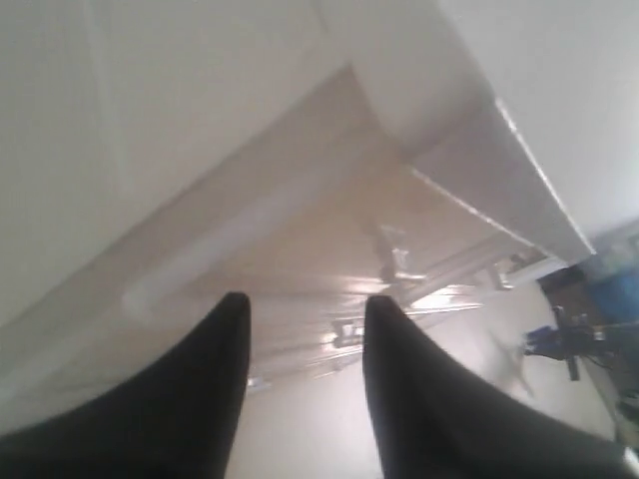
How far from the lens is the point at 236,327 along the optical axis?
0.100 m

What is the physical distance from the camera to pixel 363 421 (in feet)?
1.443

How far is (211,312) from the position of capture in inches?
3.97

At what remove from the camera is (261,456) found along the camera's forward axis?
1.073ft

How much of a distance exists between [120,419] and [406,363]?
0.047 meters

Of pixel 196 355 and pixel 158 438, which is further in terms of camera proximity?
pixel 196 355

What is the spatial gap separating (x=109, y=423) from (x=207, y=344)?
0.030 m

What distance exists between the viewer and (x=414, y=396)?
7.8cm

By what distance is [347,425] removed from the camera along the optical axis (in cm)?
41.8

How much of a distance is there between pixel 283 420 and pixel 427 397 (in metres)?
0.315

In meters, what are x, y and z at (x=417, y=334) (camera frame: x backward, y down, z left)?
(-0.097, 0.023, -0.020)

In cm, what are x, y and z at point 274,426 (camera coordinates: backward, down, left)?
(-35.0, 14.8, 3.1)

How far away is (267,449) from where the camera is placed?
33.4 centimetres

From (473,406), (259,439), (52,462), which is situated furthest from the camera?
(259,439)

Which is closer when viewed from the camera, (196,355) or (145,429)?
(145,429)

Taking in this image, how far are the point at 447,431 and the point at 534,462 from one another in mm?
12

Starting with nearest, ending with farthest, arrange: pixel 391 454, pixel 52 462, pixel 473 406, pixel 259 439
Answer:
pixel 52 462
pixel 473 406
pixel 391 454
pixel 259 439

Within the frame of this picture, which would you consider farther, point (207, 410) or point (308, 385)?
point (308, 385)

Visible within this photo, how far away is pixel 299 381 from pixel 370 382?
11.85 inches

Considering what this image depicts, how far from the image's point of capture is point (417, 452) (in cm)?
7.7

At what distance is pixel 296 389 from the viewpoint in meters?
0.390

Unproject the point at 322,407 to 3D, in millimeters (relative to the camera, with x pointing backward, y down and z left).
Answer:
(-403, 155, -4)
